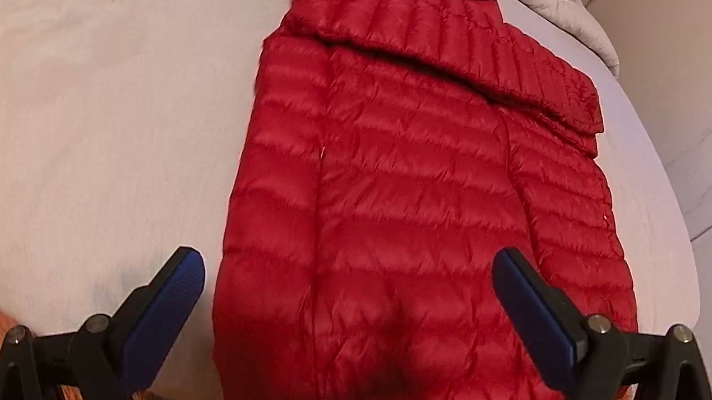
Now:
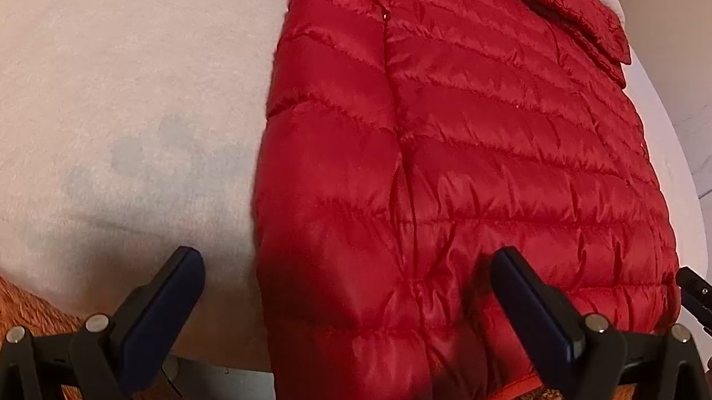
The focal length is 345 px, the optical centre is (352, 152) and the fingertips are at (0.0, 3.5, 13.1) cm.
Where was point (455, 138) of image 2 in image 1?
[360, 268]
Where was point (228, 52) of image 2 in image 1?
[192, 201]
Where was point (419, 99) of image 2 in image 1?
[337, 235]
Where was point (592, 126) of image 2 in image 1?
[525, 226]
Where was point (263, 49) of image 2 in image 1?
[219, 199]
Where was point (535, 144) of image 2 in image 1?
[441, 262]
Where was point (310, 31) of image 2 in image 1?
[253, 187]
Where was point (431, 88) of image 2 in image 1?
[351, 222]
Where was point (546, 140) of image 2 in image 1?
[457, 256]
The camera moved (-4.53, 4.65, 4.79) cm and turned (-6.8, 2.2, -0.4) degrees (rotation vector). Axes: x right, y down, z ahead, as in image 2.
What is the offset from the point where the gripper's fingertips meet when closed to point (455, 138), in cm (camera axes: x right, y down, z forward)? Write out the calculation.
Match in image 1: (360, 268)
Lens distortion: small
Without the rotation = (360, 268) rotated by (6.8, -2.2, 0.4) degrees = (346, 224)
Parallax in x = 346 - 455 = -109 px
Pixels from centre = 346 - 352 = -6 px
Depth = (focal length · move right - pixels from centre · move ahead) / parallax = (345 · (-4.53) - (-6) · 4.79) / (-109) = (-1562.85 - (-28.74)) / (-109) = -1534.11 / (-109) = 14.1 cm
Right of the camera = (x - centre x) · depth / focal length = (455 - 352) · 14.1 / 345 = 4.2 cm
Down from the camera = (y - centre y) · depth / focal length = (138 - 152) · 14.1 / 345 = -0.6 cm
From the fingertips = (right, down, depth) - fingertips = (4.2, -0.6, 14.1) - (0.0, 3.5, 13.1) = (4.2, -4.1, 1.0) cm
If I closed now, would that point be between the fingertips? no
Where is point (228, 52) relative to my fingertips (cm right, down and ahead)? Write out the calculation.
Match in image 1: (192, 201)
Lens distortion: too large to triangulate
Depth by eye ≈ 13.7 cm
Right of the camera ≈ -5.3 cm
Down from the camera ≈ -4.3 cm
From the fingertips = (right, down, depth) - fingertips = (-5.3, -4.3, 13.7) - (0.0, 3.5, 13.1) = (-5.3, -7.8, 0.6) cm
If I closed now, would that point be between the fingertips? no
